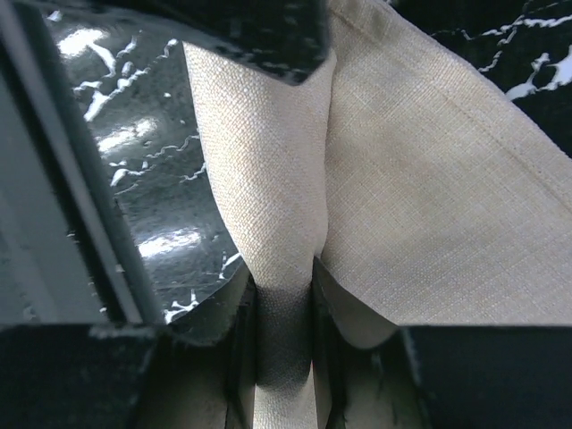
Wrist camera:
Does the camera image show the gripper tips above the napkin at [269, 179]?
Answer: No
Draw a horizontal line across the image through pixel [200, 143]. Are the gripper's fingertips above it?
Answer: No
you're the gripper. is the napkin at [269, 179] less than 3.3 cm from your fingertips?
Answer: No
